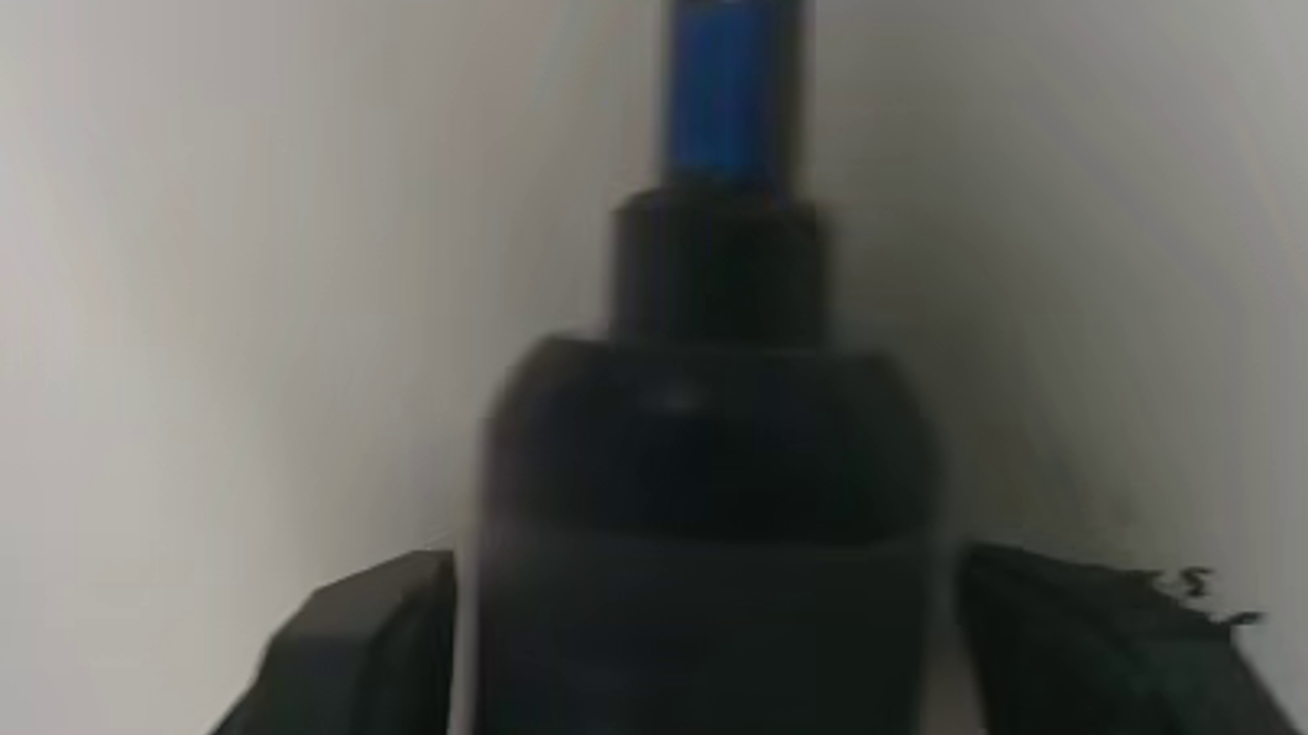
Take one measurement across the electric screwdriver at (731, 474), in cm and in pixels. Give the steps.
Actual size ≈ 3.2 cm
Edges: (482, 462), (938, 484)
Size in the image = √((938 - 482)² + (484 - 462)²) = 457 px
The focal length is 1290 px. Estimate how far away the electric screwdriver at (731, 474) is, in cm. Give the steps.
Distance from the camera = focal length × actual size / size in the image = 1290 × 3.2 / 457 = 9.0 cm
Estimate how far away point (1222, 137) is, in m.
0.091
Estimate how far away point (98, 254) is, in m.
0.132
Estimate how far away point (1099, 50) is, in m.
0.091
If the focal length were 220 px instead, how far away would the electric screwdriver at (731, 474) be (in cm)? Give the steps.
Distance from the camera = focal length × actual size / size in the image = 220 × 3.2 / 457 = 1.5 cm
